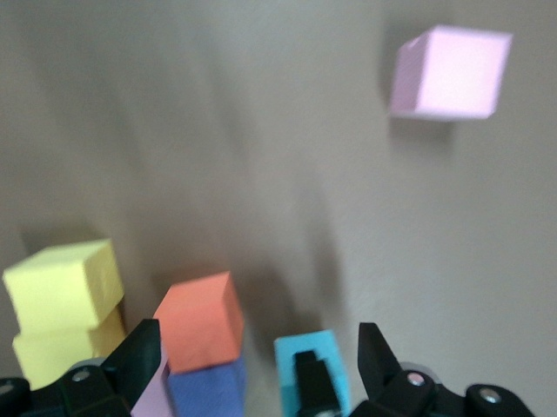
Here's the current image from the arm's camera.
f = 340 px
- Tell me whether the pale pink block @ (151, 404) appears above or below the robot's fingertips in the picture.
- In the picture, the pale pink block @ (151, 404) is below the robot's fingertips.
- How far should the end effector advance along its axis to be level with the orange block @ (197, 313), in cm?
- Around 10.6 cm forward.
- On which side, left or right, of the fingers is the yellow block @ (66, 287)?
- Left, no doubt.
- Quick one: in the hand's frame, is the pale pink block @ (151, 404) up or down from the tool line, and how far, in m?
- It's 0.111 m down.
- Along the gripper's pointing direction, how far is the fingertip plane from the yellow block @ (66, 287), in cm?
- Approx. 10.6 cm.
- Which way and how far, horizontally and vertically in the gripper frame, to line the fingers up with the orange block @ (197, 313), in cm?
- It's 5.7 cm to the left and 2.9 cm down in the gripper's frame.
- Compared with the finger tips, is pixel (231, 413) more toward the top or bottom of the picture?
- Pixel (231, 413) is closer to the bottom edge than the finger tips.
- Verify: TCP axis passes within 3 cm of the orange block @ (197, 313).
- nope
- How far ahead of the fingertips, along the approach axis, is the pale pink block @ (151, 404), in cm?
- About 11.0 cm, forward only.
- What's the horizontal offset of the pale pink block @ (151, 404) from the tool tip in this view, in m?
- That's 0.100 m to the left.
